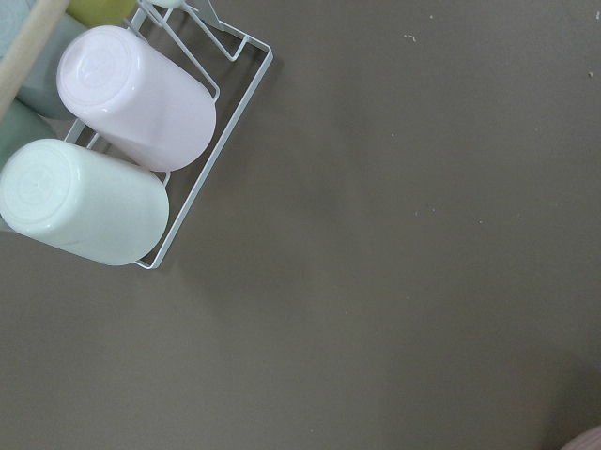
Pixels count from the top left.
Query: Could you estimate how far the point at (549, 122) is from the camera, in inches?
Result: Depth: 15.1 inches.
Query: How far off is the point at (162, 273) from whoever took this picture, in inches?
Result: Estimated at 15.6 inches.
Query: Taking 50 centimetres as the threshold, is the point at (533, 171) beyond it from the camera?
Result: No
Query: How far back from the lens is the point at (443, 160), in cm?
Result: Maybe 38.8 centimetres.
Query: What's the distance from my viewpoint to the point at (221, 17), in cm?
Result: Roughly 41.2 centimetres.
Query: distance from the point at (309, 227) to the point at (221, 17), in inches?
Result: It's about 8.5 inches.
